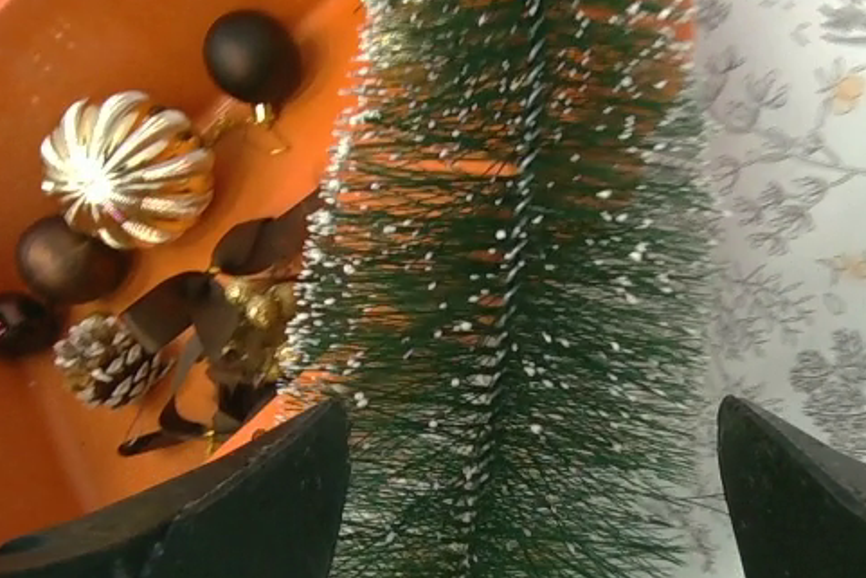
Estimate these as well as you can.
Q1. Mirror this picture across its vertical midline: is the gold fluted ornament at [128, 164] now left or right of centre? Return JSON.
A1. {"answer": "right"}

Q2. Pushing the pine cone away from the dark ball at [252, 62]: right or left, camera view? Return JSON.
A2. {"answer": "left"}

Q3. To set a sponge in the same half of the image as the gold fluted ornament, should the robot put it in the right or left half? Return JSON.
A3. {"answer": "left"}

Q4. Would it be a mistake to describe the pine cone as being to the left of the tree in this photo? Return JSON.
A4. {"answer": "no"}

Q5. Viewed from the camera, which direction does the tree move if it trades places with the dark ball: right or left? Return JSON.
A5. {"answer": "left"}

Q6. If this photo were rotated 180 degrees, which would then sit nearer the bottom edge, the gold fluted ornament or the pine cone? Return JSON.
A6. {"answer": "the gold fluted ornament"}

